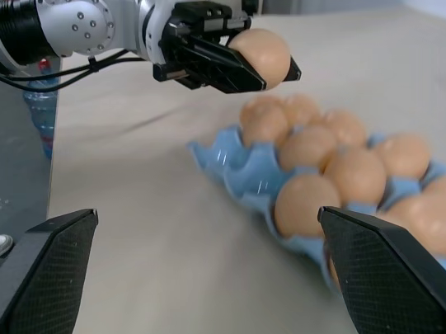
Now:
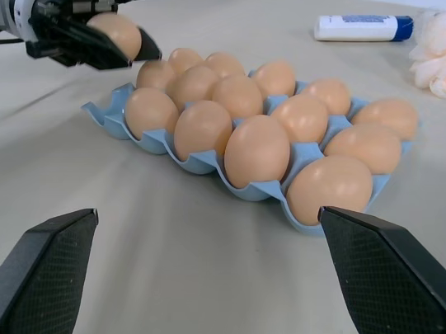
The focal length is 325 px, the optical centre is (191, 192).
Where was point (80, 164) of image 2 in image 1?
[174, 203]
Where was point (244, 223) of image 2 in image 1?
[333, 323]
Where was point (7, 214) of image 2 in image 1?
[100, 241]
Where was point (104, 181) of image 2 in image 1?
[193, 229]
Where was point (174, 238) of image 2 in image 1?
[252, 320]
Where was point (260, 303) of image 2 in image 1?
out of view
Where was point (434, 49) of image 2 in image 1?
out of view
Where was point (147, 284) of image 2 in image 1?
out of view
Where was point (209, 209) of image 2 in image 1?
[296, 293]
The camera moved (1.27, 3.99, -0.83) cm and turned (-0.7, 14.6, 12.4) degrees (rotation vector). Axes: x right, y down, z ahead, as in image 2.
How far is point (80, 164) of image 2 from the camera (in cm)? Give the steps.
Match in image 1: (174, 203)
Lens distortion: small
Corrected for the turn = (174, 203) rotated by (0.7, -14.6, -12.4) degrees = (91, 212)
Parallax in y = 212 - 164 = 48 px
Pixels from centre = 212 - 192 = 20 px
Depth = (focal length · move down - pixels from centre · move ahead) / parallax = (325 · 3.99 - 20 · (-0.83)) / 48 = (1296.75 - (-16.6)) / 48 = 1313.35 / 48 = 27.4 cm
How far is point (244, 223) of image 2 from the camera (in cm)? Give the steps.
Match in image 1: (333, 323)
Lens distortion: small
Corrected for the turn = (333, 323) rotated by (0.7, -14.6, -12.4) degrees = (264, 286)
Parallax in y = 286 - 223 = 63 px
Pixels from centre = 286 - 192 = 94 px
Depth = (focal length · move down - pixels from centre · move ahead) / parallax = (325 · 3.99 - 94 · (-0.83)) / 63 = (1296.75 - (-78.02)) / 63 = 1374.77 / 63 = 21.8 cm
